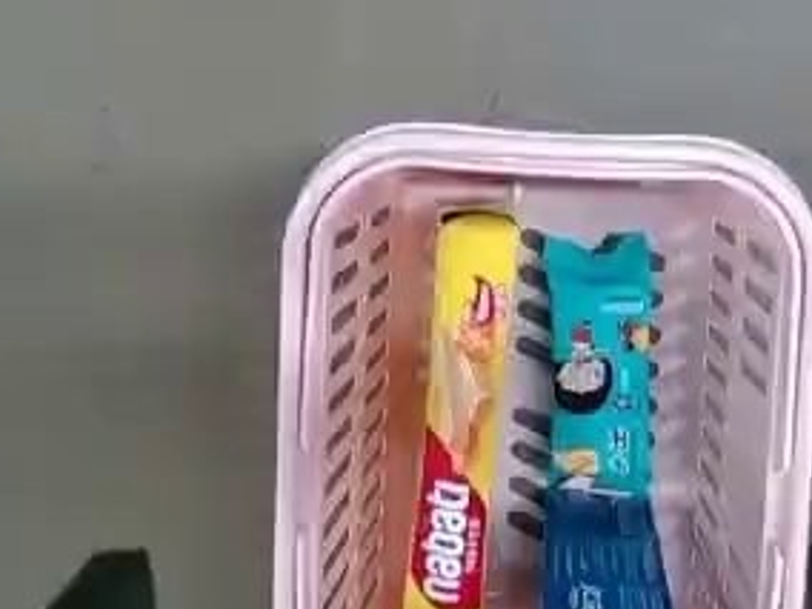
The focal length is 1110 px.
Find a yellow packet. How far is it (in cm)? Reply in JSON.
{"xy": [476, 250], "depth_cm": 46.0}
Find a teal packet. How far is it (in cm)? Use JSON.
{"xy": [596, 284], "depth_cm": 52.5}
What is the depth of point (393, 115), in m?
0.551
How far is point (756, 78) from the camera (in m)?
0.550
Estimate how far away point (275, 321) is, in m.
0.559
